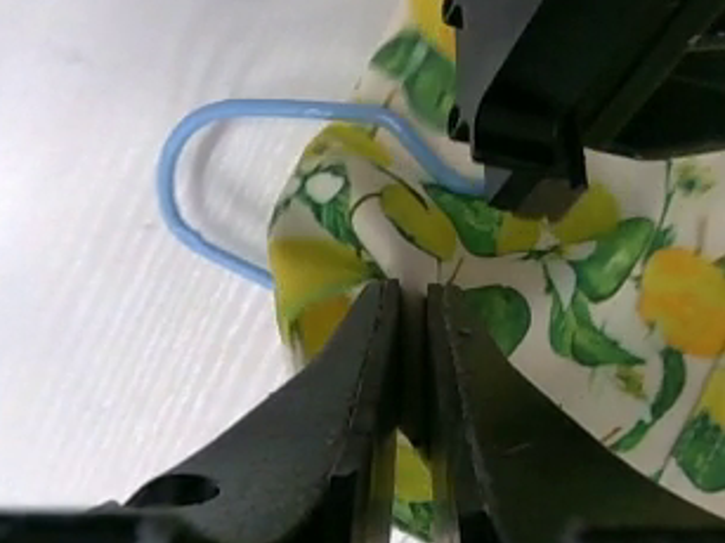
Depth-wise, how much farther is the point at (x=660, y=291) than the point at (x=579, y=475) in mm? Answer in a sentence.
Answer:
The gap is 102 millimeters.
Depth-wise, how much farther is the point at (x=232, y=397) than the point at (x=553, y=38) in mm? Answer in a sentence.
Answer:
The gap is 106 millimeters.
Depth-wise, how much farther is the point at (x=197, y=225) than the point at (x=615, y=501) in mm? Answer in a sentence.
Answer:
The gap is 147 millimeters.
